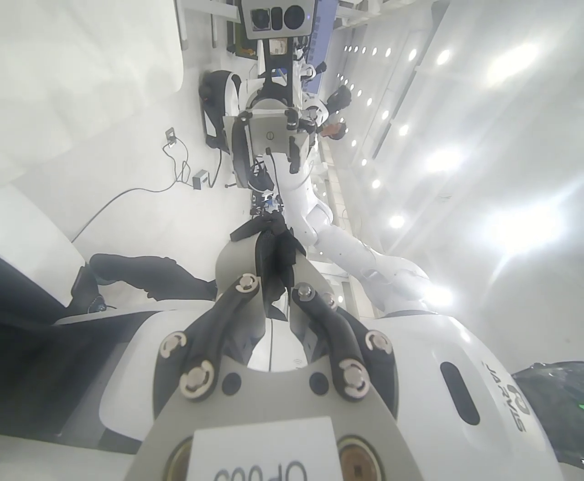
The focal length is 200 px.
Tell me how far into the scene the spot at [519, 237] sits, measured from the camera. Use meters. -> Around 2.941 m.
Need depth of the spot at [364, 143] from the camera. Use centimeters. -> 628.3 cm, roughly.
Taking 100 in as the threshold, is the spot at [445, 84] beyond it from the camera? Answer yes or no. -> Yes
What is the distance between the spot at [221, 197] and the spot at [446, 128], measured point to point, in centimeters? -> Just about 453.6 cm.
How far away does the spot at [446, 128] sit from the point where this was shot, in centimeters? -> It's about 400.6 cm away.
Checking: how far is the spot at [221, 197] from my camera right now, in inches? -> Estimated at 116.4 in.
